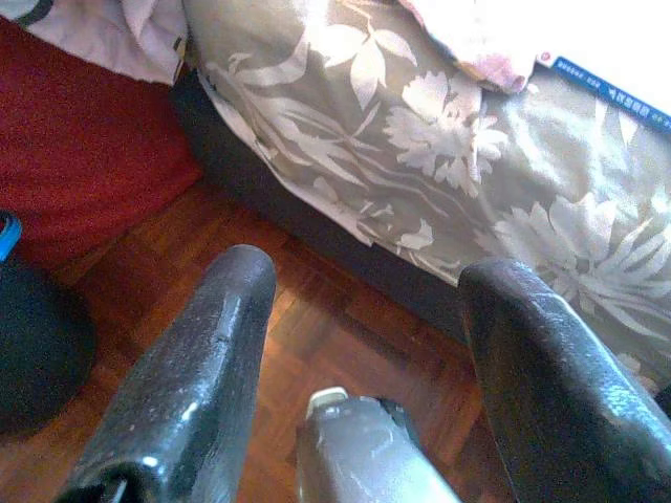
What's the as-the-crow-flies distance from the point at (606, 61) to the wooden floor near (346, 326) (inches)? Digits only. 18.9
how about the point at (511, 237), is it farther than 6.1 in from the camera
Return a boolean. True
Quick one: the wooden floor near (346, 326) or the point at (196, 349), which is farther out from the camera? wooden floor near (346, 326)
